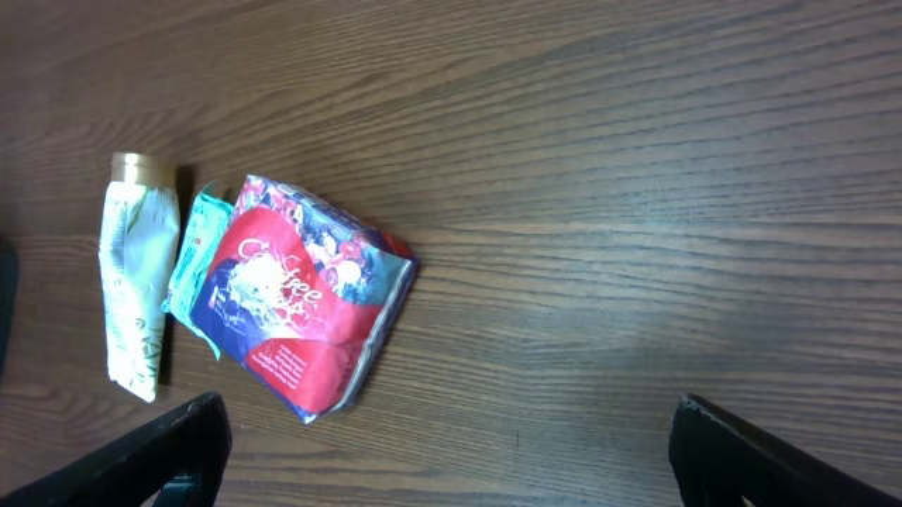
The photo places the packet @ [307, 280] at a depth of 28.3 centimetres.
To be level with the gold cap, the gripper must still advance 30.5 centimetres.
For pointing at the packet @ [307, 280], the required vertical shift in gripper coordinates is down.
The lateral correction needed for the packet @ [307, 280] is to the left.
